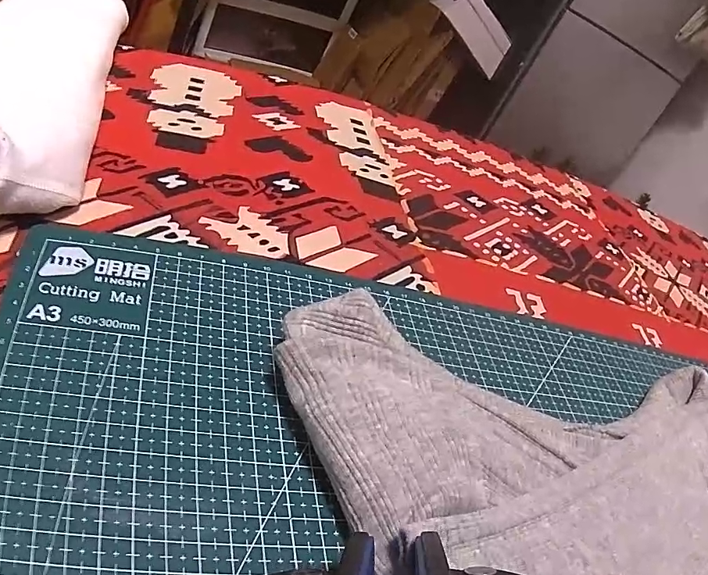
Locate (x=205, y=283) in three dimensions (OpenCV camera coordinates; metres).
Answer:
(-0.064, -0.003, 0.246)

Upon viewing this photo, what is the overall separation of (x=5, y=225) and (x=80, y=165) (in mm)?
47

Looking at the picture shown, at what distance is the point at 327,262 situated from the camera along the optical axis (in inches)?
11.68

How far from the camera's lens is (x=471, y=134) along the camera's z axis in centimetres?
176.7

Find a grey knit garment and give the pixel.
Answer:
(558, 477)

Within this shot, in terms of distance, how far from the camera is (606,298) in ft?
1.302

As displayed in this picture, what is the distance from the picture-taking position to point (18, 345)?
0.609ft

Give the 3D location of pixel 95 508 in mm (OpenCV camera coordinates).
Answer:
(-79, 62, 154)

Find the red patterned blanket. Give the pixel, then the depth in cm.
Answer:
[480, 196], 44.1 cm

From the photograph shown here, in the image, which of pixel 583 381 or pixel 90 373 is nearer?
pixel 90 373

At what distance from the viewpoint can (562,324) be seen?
33.7cm

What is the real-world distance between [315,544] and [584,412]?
6.77 inches

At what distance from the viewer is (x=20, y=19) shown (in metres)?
0.317

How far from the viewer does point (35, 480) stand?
152 mm

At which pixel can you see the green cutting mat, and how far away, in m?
(128, 454), 0.172 m

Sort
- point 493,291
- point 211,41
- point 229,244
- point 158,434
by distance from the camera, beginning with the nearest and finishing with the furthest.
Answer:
point 158,434
point 229,244
point 493,291
point 211,41

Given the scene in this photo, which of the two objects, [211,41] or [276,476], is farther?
[211,41]

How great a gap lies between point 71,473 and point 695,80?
2.065 m

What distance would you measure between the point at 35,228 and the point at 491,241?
0.281 meters

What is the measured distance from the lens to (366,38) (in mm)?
1734
